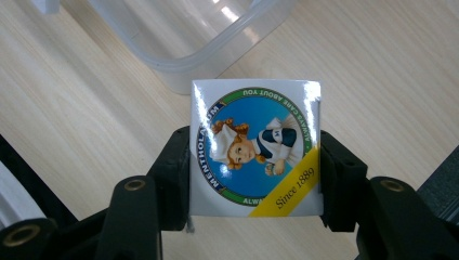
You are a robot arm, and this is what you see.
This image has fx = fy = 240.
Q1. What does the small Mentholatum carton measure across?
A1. 4.5 cm

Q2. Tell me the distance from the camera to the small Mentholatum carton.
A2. 8.3 cm

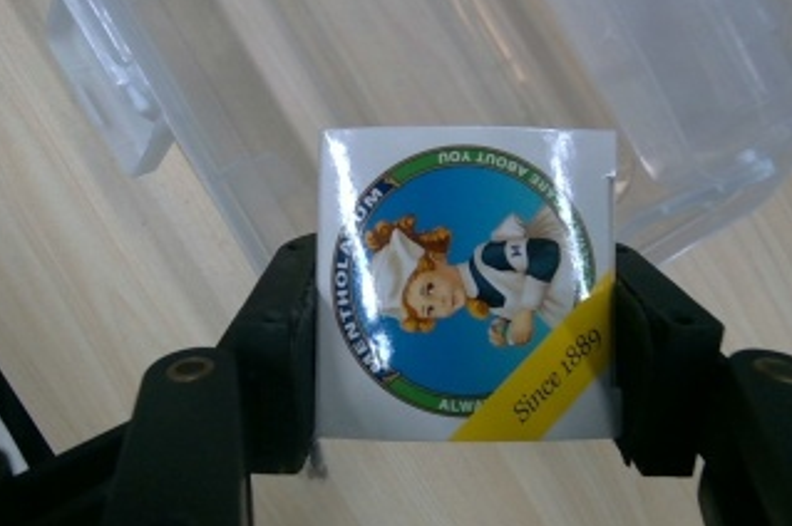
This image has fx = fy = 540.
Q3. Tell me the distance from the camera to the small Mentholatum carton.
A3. 8.3 cm

